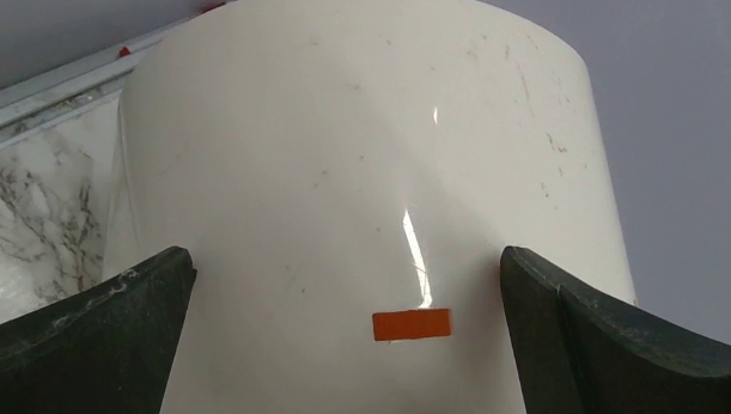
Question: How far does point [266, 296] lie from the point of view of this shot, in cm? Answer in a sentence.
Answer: In camera coordinates, point [266, 296] has a depth of 14.4 cm.

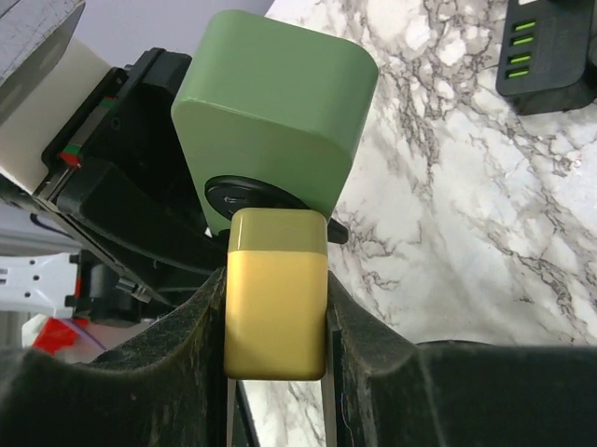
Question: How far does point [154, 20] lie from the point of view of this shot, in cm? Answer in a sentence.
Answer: In camera coordinates, point [154, 20] has a depth of 54.2 cm.

